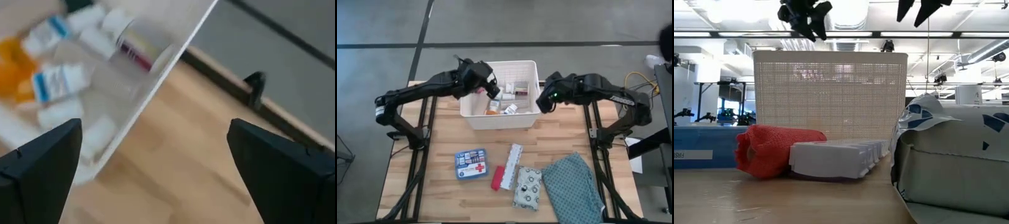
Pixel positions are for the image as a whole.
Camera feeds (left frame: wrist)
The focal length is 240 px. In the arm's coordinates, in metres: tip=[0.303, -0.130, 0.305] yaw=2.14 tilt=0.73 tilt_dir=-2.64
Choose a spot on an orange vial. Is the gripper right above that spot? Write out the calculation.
Orange vial: pixel (4, 76)
Going straight down, the gripper lands at: (134, 171)
Gap right in the image ~ -0.214 m
Gap up in the image ~ 0.139 m
Image right, in the arm's axes = (cos(yaw), sin(yaw)) = (cos(2.14), sin(2.14)) = (-0.539, 0.842)
Image up, in the arm's axes = (-sin(yaw), cos(yaw)) = (-0.842, -0.539)
Move = gap right * image right + gap up * image up = -0.214 * (-0.539, 0.842) + 0.139 * (-0.842, -0.539) = (-0.002, -0.255) m
Goal = tip + move = (0.303, -0.130) + (-0.002, -0.255) = (0.301, -0.385) m
Length of the move = sqrt((-0.002)**2 + (-0.255)**2) = 0.255 m
Lined up (within 0.02 m)? 0.255 >= 0.02, so no
